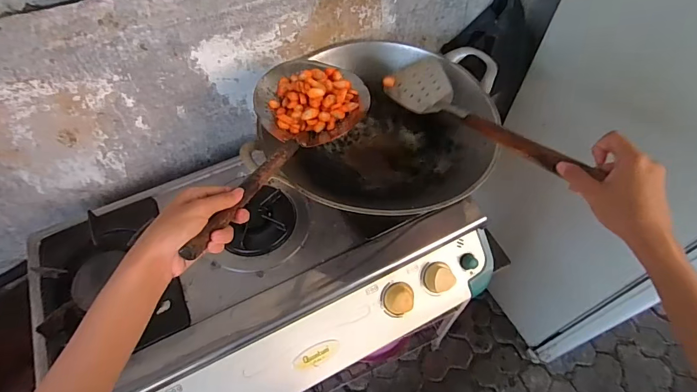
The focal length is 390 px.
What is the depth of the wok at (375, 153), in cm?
68.1
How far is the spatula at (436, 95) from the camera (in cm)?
54.4
